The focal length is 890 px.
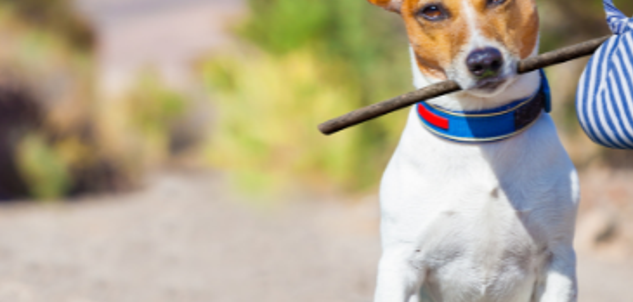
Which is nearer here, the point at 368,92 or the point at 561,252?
the point at 561,252

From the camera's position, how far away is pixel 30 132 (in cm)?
1439

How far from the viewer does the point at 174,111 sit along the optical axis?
22.7 meters

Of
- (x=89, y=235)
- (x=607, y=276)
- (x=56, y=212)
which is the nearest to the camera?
(x=607, y=276)

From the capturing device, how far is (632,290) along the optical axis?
624 cm

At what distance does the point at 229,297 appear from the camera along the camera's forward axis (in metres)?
6.01

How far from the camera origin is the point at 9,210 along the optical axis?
11.1 meters

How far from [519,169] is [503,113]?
0.54 feet

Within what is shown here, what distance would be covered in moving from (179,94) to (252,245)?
1516 centimetres

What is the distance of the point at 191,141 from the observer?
78.2 ft

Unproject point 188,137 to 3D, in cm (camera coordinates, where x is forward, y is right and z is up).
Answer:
(2380, -345, 35)

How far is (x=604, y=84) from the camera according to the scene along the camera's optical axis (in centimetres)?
249

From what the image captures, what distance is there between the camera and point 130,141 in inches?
695

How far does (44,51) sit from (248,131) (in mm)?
6234

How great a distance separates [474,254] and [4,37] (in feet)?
52.7

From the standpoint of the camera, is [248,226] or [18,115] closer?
[248,226]

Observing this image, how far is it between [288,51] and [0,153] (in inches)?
191

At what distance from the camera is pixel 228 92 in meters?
16.0

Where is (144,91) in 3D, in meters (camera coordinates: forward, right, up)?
(21.88, -4.25, 1.48)

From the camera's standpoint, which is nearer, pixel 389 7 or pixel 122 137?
pixel 389 7

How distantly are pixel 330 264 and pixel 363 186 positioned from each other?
4.19 metres

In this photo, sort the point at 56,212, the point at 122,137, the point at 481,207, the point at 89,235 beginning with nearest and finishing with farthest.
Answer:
the point at 481,207
the point at 89,235
the point at 56,212
the point at 122,137

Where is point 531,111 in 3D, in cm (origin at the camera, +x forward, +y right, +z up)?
(258, 61, 11)
